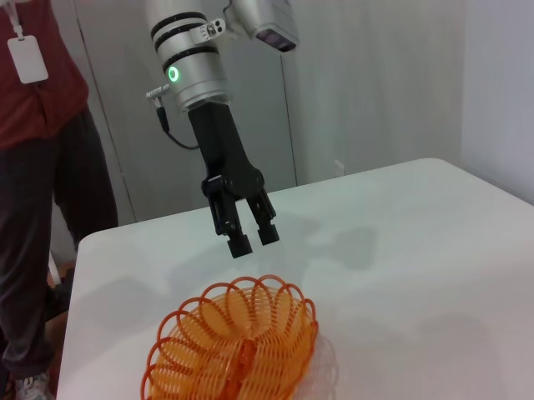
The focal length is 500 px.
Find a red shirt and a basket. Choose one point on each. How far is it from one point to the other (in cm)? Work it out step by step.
Red shirt: pixel (36, 110), depth: about 110.9 cm
Basket: pixel (244, 345), depth: about 46.5 cm
Gap in the image plane: about 58.9 cm
Depth gap = 110.9 - 46.5 = 64.4 cm
Total distance = sqrt(gap in the image plane^2 + depth gap^2) = sqrt(58.9^2 + 64.4^2) = 87.3 cm
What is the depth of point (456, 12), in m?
0.774
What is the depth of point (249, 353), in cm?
46.1
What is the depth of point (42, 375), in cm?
142.3
